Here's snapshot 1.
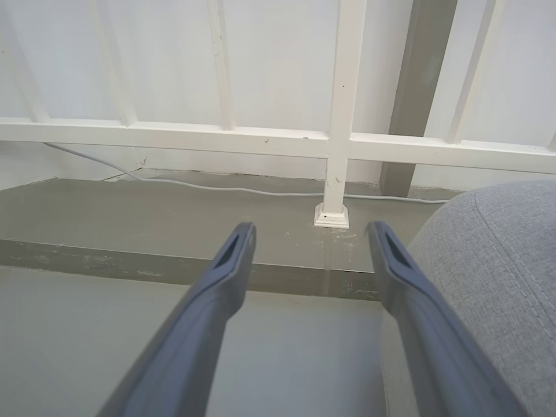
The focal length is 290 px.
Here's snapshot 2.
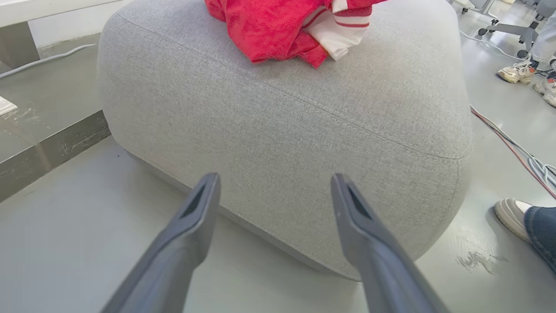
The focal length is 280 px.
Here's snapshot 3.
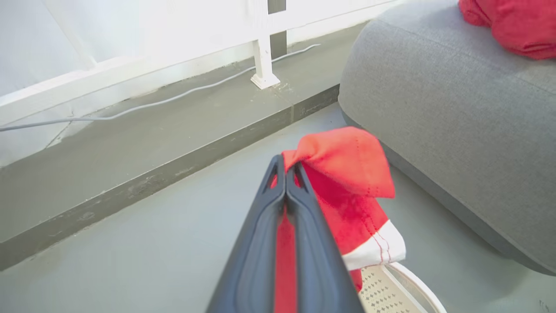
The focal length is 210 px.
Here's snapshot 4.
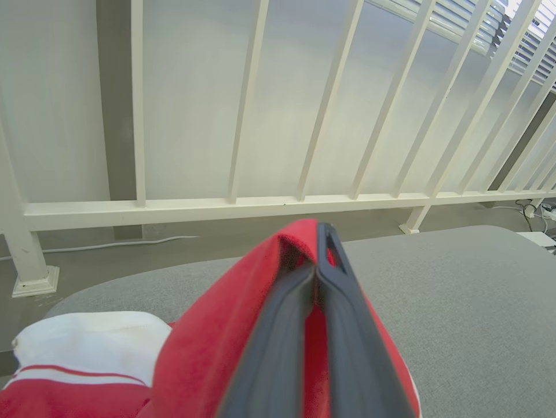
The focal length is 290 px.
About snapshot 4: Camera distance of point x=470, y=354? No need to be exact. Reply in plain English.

It's roughly 0.30 m from the lens.

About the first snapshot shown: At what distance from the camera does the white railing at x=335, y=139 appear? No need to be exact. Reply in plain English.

The depth is 0.50 m.

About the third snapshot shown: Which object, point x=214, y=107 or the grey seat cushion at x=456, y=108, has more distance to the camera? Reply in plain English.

Looks like point x=214, y=107.

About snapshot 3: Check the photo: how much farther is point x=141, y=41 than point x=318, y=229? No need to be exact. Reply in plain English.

by 0.58 m

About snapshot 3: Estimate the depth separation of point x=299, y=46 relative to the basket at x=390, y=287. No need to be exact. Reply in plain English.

Roughly 0.59 m.

